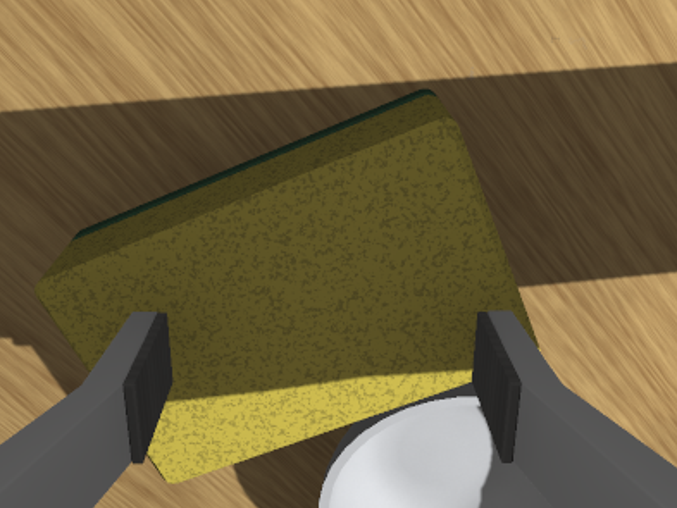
Relative to the gripper, is the bowl at pixel (436,501) on the left?
(A) No
(B) Yes
A

Determine the axial distance between the fingertips and the bowl at pixel (436,501).
(A) 2.9 in
(B) 0.7 in
(C) 0.4 in
(D) 1.4 in
D

Along the hand's up/down axis, how far is point (354,107) from the gripper's pointing line?
(A) down 2.1 in
(B) up 2.1 in
B

how much sideways and how much vertical for the gripper to target the sponge at pixel (298,284)
left 0.2 in and up 0.6 in

How much should the hand move up or down, in its own frame, to line up with the bowl at pixel (436,501)?
(A) down 3.3 in
(B) up 3.3 in
A

What's the depth to the sponge at pixel (298,284)?
(A) 5.9 in
(B) 2.8 in
(C) 12.4 in
A

Moving forward 0.5 in along where it's aimed, does the hand stay short of point (354,107)?
(A) Yes
(B) No
A

